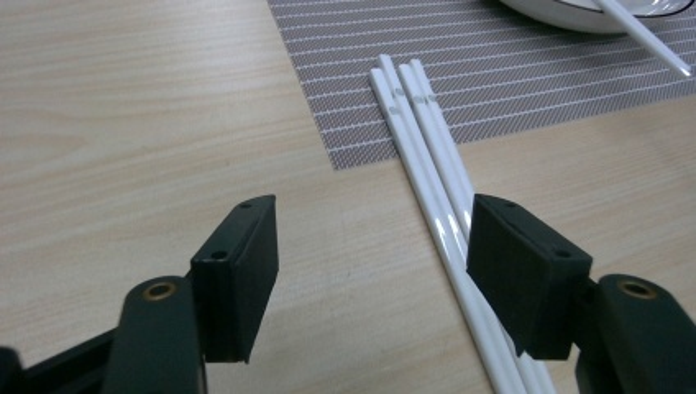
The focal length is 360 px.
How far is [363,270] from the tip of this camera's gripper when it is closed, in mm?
44

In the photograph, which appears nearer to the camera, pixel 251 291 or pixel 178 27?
pixel 251 291

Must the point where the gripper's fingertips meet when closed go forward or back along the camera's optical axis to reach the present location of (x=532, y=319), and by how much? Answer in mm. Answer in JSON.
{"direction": "back", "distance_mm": 41}

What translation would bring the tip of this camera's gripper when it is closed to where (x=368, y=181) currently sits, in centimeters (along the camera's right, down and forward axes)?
(0.0, -1.4, 6.1)

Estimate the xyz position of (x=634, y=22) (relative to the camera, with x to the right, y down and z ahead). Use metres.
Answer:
(0.168, -0.102, 0.206)

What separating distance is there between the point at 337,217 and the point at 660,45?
20.4cm

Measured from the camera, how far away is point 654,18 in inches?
9.21

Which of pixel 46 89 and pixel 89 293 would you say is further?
pixel 46 89

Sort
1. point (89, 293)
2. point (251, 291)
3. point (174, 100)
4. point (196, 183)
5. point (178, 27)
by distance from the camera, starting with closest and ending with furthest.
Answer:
1. point (251, 291)
2. point (89, 293)
3. point (196, 183)
4. point (174, 100)
5. point (178, 27)

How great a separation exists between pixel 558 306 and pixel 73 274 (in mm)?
159

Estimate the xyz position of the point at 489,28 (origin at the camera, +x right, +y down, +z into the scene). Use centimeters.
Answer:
(10.4, -12.1, 25.6)

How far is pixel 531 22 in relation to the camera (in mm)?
268

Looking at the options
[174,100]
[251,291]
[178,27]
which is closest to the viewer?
[251,291]

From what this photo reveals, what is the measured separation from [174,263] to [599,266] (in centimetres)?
18.8

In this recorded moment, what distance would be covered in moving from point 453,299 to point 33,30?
0.878 feet

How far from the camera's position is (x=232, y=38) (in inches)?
8.56

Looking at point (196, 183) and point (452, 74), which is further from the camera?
point (452, 74)

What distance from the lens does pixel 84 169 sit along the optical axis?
0.519 ft

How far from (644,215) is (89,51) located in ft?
1.027

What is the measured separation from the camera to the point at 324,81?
206 millimetres

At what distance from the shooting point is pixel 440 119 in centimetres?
19.3

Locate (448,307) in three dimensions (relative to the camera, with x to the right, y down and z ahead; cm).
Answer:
(4.2, 4.6, 14.5)

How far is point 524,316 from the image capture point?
7.5 cm

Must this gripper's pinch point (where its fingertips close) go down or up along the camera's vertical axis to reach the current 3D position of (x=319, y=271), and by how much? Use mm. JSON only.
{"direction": "down", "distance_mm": 24}

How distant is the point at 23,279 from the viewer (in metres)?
0.131

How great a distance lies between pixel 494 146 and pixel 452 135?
2.4cm

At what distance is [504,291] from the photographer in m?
0.082
